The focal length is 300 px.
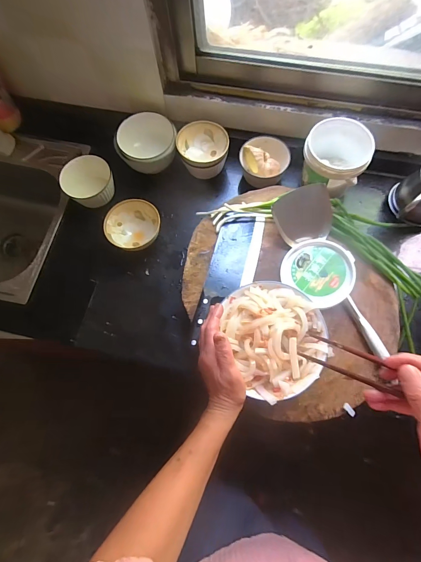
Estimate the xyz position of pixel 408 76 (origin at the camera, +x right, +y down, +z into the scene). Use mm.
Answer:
(377, -388, 562)

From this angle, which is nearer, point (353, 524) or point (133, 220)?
point (133, 220)

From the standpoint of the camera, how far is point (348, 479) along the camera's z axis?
40.71 inches

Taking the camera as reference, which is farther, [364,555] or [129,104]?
[364,555]

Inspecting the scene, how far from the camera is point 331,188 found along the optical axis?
0.60 m

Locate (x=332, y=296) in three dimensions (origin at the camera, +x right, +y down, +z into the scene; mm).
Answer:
(212, 28, 508)

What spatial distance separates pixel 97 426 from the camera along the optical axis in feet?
4.22

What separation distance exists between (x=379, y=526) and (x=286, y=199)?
1143 millimetres

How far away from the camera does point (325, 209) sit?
54.9cm

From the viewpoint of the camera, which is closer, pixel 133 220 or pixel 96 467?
pixel 133 220

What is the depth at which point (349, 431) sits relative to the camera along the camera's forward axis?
3.517 feet

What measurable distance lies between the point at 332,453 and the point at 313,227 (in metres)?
0.94

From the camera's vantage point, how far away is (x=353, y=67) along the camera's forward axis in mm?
585

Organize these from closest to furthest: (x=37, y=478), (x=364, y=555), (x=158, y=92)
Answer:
1. (x=158, y=92)
2. (x=364, y=555)
3. (x=37, y=478)

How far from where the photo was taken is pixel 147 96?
2.207ft

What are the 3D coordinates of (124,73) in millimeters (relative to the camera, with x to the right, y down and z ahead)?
(-178, -435, 648)

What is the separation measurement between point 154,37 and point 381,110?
1.491 ft

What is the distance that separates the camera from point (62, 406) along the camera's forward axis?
4.329ft

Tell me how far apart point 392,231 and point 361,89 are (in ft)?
1.03

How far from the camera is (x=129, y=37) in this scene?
589 mm

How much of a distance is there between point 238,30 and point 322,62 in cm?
22.5

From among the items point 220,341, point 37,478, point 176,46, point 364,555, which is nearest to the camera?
point 220,341

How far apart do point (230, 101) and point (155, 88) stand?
0.528 ft
